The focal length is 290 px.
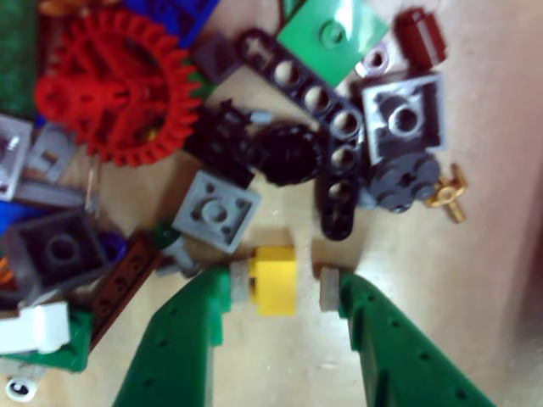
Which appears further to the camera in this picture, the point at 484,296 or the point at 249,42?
the point at 484,296

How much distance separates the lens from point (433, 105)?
7.9 centimetres

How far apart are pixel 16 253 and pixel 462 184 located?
0.130 m

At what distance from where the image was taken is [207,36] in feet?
0.259

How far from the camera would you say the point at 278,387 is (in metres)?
0.122

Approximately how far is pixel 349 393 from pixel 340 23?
0.134m

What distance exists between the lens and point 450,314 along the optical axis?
109 mm

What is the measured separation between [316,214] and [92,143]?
0.067m

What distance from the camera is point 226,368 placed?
0.391 feet

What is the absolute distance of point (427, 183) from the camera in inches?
3.26

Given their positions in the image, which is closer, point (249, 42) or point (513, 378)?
point (249, 42)

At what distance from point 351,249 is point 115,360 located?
10.2 centimetres

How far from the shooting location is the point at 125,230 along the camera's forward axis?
0.095 meters

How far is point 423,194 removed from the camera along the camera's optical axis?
8.4 cm

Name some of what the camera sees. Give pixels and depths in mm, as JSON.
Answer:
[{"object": "yellow brick", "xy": [273, 278], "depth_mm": 95}]

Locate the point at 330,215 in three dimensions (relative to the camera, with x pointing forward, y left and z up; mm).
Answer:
(92, -19, -3)

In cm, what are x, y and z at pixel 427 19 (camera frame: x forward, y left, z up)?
(7.3, -3.9, 4.7)
